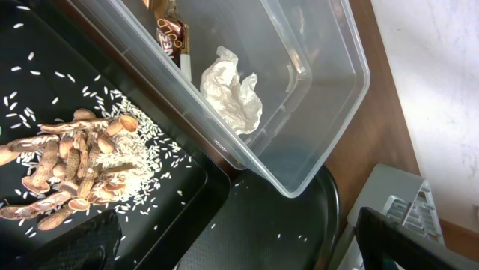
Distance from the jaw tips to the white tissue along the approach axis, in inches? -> Close to 6.8 inches.
